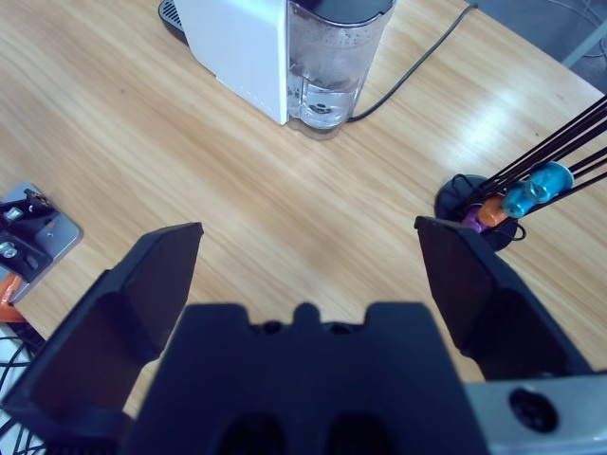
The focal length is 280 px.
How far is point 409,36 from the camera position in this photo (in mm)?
455

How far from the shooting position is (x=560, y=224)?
0.385 m

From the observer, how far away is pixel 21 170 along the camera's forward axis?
0.349 meters

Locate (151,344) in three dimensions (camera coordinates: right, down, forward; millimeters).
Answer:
(-47, 31, 83)

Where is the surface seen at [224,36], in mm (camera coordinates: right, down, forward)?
(-99, -233, 320)

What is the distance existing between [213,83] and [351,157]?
0.225 meters

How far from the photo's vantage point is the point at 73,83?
0.387m

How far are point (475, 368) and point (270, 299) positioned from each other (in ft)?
0.807

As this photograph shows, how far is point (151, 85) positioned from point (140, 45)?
0.254 feet

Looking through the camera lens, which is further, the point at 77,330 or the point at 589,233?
the point at 589,233

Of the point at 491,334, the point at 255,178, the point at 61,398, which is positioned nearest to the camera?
the point at 61,398

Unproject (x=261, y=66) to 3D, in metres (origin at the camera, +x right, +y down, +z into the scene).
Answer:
(-0.056, -0.196, 0.318)

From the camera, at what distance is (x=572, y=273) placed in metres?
0.368

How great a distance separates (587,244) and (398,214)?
0.881 ft

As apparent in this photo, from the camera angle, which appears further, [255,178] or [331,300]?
[255,178]

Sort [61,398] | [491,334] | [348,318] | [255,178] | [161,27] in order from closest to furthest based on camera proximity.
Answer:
[61,398] → [491,334] → [348,318] → [255,178] → [161,27]

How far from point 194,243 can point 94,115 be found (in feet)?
1.313

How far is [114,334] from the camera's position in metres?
0.072

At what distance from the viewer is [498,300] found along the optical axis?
7.3 centimetres

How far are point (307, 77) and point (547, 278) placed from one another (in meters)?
0.389

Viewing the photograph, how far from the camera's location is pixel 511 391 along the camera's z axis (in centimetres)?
4.6

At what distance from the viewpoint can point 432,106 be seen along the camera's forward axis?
421 millimetres

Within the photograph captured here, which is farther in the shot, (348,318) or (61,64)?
(61,64)
